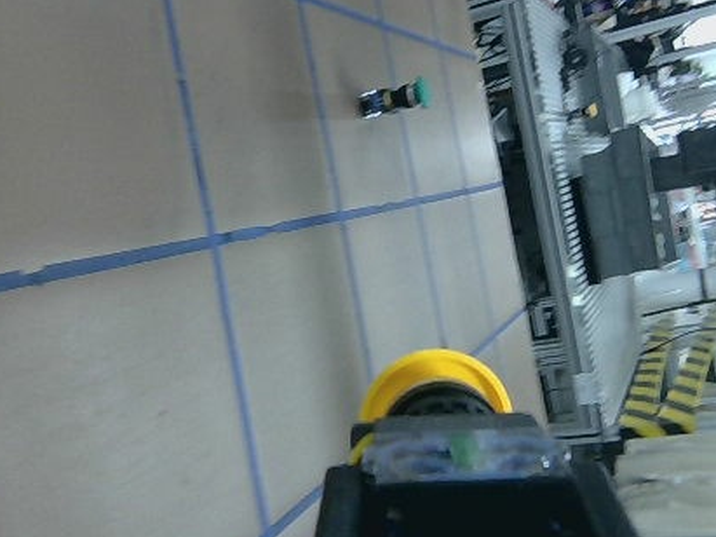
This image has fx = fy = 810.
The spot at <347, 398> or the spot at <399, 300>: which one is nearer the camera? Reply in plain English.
The spot at <347, 398> is the nearer one.
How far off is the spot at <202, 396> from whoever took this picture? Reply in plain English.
Depth: 61.4 centimeters.
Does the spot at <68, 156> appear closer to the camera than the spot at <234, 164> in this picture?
Yes
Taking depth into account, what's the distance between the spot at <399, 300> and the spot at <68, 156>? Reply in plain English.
The distance is about 52.9 centimeters.
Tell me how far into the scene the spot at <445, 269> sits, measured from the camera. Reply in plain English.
Approximately 115.7 centimeters.
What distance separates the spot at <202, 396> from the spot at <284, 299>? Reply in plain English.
I get 15.3 centimeters.
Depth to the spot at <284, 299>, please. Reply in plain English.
The camera is 74.3 centimeters from the spot at <284, 299>.
